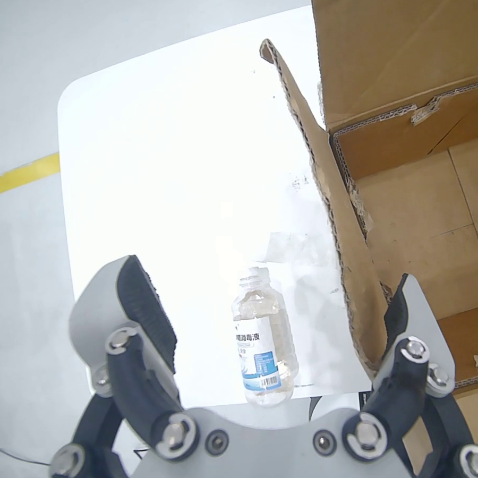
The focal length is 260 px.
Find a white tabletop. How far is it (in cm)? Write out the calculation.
Pixel: (157, 167)
Edge pixels: (176, 44), (231, 403)
Apparent span = √((231 - 176)² + (403 - 44)²) = 363 px
True span ≈ 58.5 cm
Depth = focal length · true span / apparent span = 260 · 58.5 / 363 = 41.9 cm
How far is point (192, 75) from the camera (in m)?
0.395
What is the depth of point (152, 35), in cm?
106.8
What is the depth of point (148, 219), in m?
0.403
